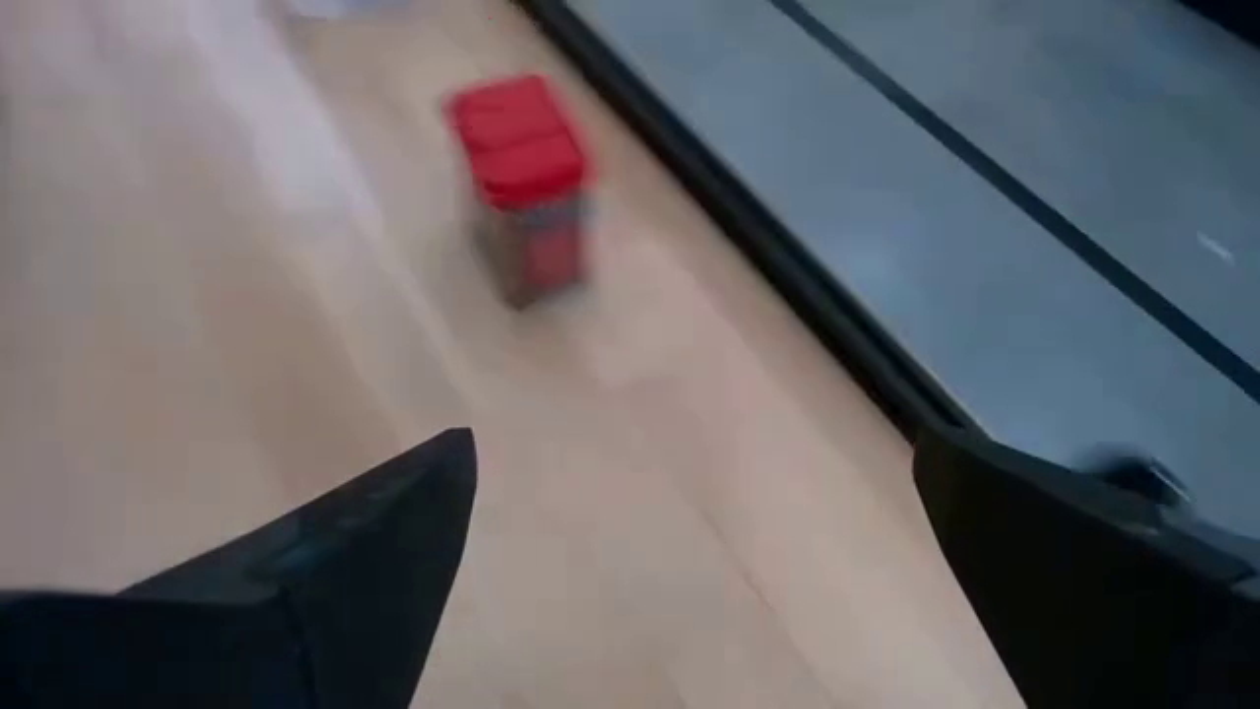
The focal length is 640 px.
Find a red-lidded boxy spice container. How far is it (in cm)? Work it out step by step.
Pixel: (514, 128)
Opposite edges: (503, 81), (556, 291)
Size in pixels = √((556 - 503)² + (291 - 81)²) = 217 px
Actual size ≈ 9.3 cm
Depth = focal length · actual size / size in pixels = 640 · 9.3 / 217 = 27.4 cm
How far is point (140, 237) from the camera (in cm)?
31.5
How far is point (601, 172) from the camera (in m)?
0.354
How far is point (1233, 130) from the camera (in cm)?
173.8
